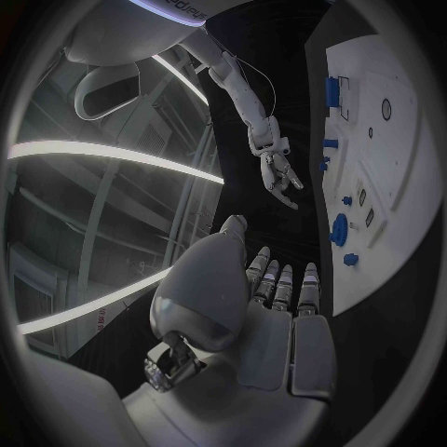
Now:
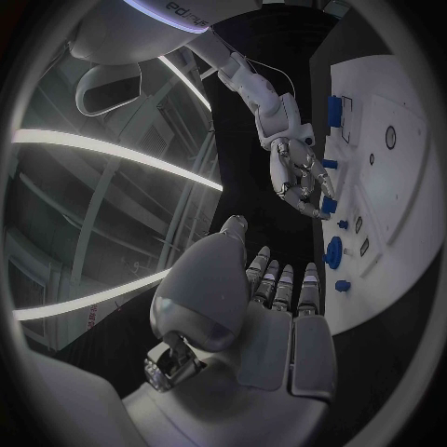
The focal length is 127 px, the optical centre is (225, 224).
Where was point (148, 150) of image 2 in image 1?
[147, 149]
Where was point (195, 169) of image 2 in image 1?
[194, 164]
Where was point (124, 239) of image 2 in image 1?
[128, 240]
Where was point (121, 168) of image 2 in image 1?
[121, 169]
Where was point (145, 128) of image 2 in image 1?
[143, 127]
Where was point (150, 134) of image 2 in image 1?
[148, 133]
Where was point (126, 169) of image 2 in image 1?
[126, 170]
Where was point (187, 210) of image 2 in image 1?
[189, 206]
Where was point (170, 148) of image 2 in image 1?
[169, 145]
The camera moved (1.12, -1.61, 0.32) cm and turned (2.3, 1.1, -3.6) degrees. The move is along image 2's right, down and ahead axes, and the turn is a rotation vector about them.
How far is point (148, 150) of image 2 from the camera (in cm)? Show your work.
In image 1: (147, 149)
Lens distortion: too large to triangulate
Depth ~ 188.7 cm
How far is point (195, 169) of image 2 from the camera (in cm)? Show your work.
In image 1: (194, 164)
Lens distortion: too large to triangulate
Depth ~ 262.1 cm
